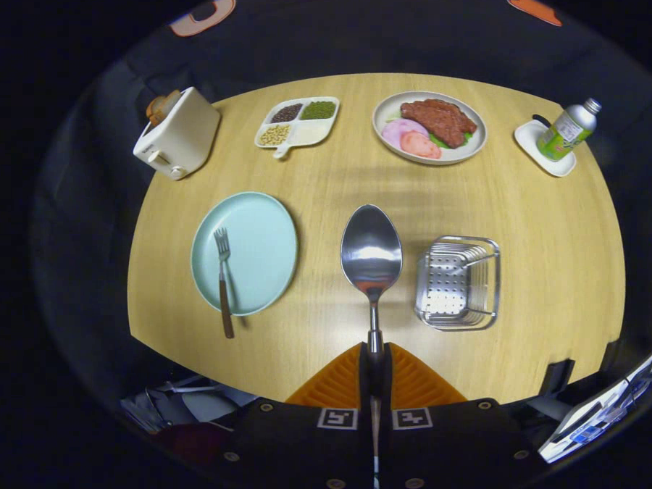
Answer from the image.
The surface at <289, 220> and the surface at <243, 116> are 41.0 centimetres apart.
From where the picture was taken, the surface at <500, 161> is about 30.3 centimetres away.
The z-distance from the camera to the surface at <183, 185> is 47.4 centimetres.
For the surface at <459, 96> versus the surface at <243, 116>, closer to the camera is the surface at <459, 96>.
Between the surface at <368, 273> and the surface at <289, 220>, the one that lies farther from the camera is the surface at <289, 220>.
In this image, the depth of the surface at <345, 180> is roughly 36.4 centimetres.
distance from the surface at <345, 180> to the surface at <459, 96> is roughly 35.9 centimetres
